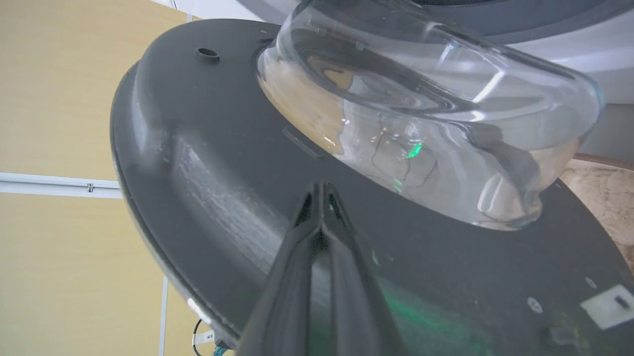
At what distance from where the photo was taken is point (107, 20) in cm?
80.9

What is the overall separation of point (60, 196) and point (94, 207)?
120mm

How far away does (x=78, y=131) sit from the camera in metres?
0.87

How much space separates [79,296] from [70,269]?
0.435 ft

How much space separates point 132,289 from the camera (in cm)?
108.7

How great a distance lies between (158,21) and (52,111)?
493 millimetres

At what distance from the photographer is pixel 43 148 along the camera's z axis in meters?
0.84

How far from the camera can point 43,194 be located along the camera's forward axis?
34.38 inches

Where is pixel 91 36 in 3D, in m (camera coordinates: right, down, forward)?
(-0.771, -0.482, 0.804)

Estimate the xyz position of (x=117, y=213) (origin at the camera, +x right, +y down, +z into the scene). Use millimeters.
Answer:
(-828, 155, 1004)

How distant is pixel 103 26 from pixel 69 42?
0.400ft

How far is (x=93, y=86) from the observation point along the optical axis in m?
0.85

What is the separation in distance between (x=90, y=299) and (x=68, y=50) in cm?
100.5

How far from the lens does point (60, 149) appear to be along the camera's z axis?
860mm

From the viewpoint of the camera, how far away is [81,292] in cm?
101.8

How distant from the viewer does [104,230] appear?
99.9 centimetres

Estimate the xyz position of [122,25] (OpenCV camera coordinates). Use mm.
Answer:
(-680, -532, 830)

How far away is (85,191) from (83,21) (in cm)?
61.6
